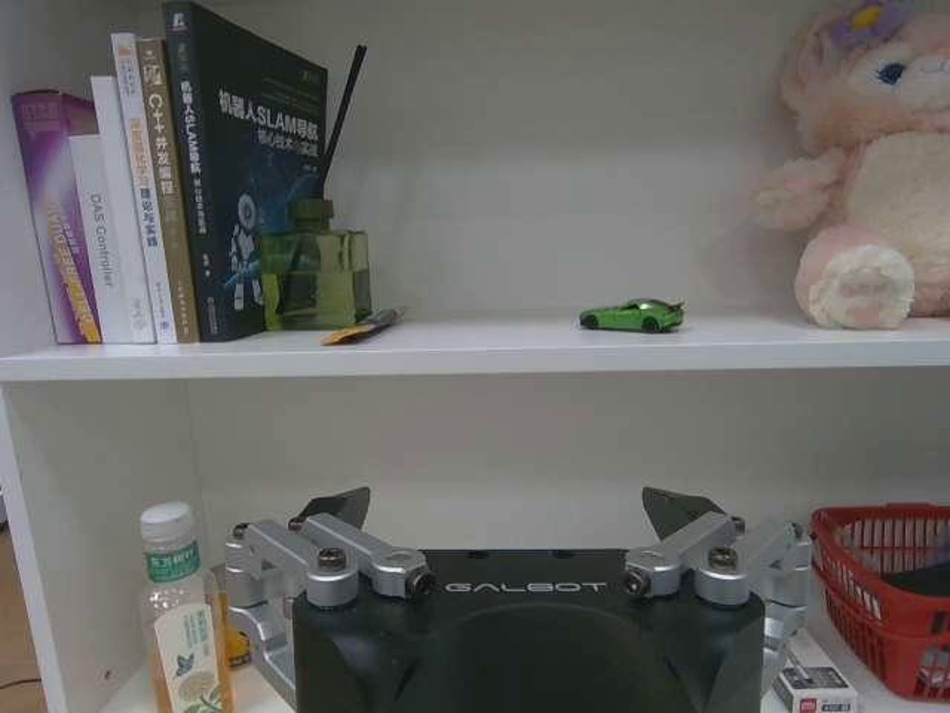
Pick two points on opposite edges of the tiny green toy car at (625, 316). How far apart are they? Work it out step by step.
Actual size ≈ 7.9 cm
Edge pixels: (581, 316), (683, 316)
Size in pixels = 683 - 581 = 102 px
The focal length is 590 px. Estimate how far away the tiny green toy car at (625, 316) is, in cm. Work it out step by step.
Depth = focal length · actual size / size in pixels = 590 · 7.9 / 102 = 45.7 cm
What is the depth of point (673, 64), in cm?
57.9
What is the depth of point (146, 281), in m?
0.476
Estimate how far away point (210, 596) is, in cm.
51.2
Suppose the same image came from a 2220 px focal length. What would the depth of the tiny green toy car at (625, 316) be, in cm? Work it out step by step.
Depth = focal length · actual size / size in pixels = 2220 · 7.9 / 102 = 171.9 cm
